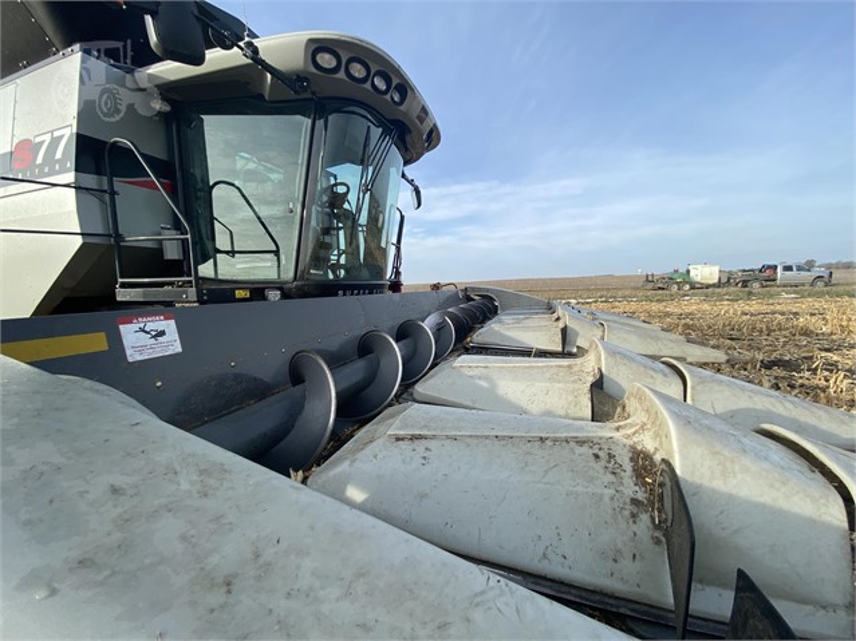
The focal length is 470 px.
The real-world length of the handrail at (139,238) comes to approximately 0.94 metres.
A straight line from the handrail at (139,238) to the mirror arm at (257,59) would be 1.31 metres long.
